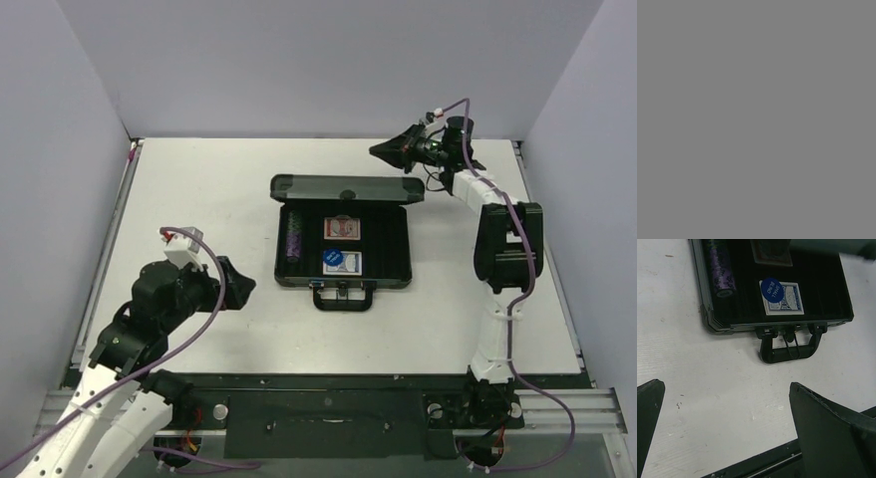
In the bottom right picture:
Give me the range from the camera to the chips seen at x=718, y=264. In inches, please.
13.0 inches
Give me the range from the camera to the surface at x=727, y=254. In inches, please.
13.5 inches
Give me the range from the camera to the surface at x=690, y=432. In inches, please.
12.0 inches
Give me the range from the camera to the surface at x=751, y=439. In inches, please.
14.0 inches
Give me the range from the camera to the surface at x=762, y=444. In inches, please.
14.4 inches
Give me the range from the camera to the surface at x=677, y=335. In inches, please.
12.7 inches
